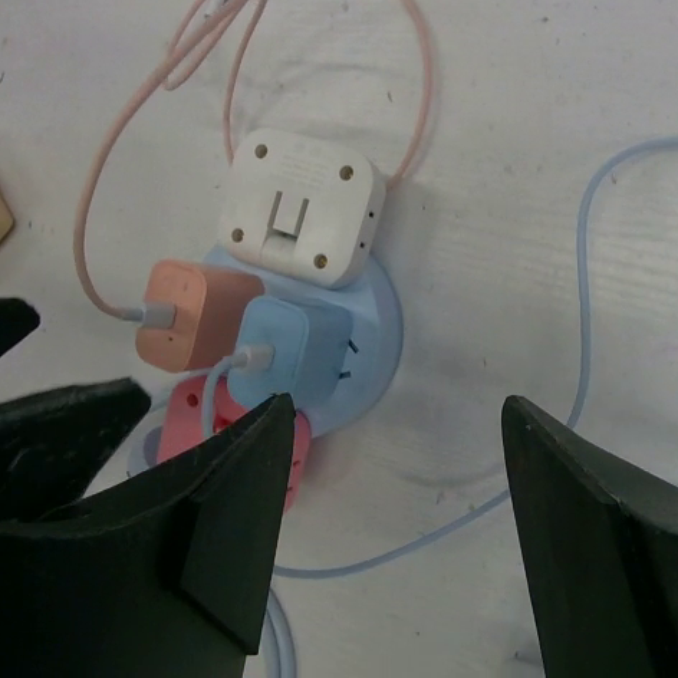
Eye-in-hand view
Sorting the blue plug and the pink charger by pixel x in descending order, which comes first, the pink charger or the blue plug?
The blue plug.
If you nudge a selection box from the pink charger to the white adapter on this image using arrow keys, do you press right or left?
Right.
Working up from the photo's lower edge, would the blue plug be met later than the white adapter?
No.
